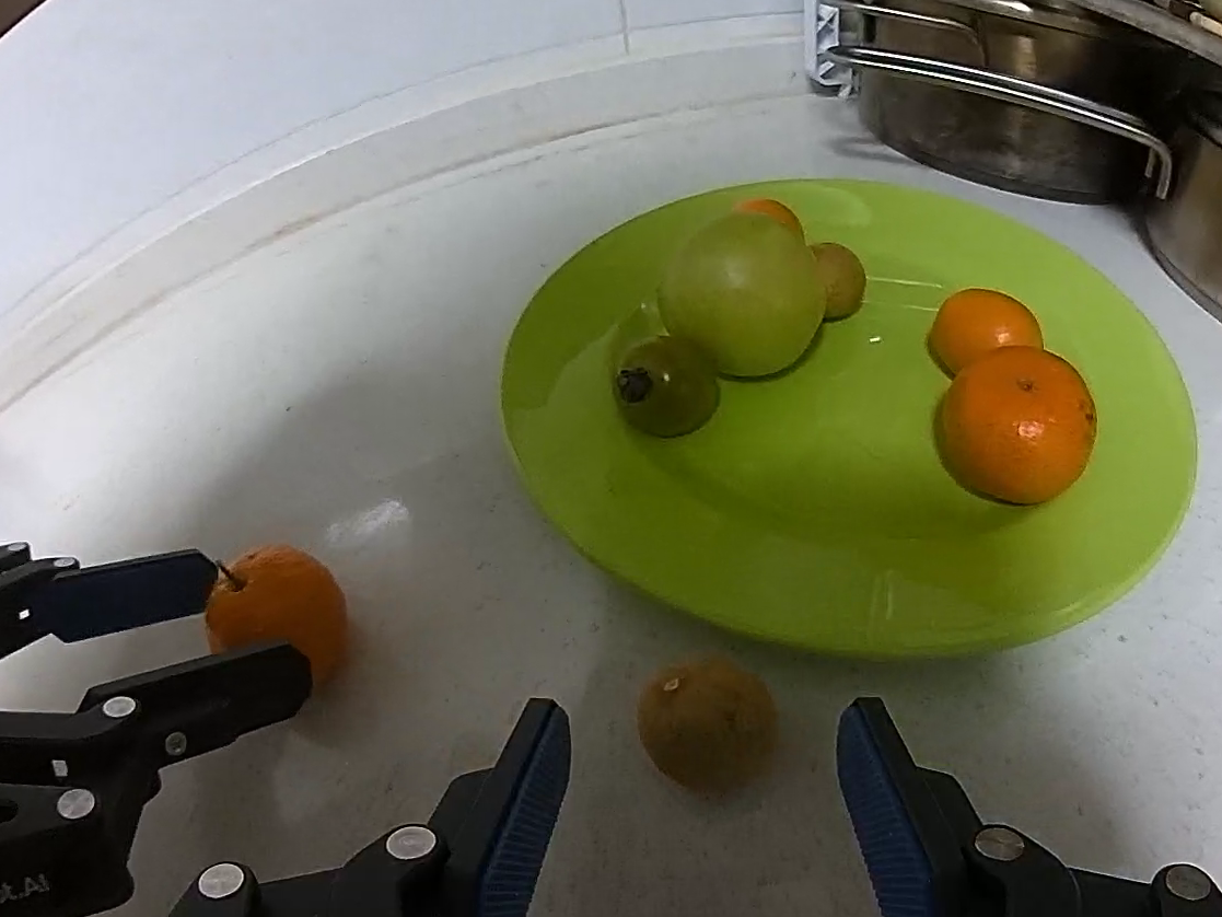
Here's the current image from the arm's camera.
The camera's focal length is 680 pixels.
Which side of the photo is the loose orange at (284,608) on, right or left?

Left.

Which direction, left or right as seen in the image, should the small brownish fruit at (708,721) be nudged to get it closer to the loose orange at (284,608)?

Left.

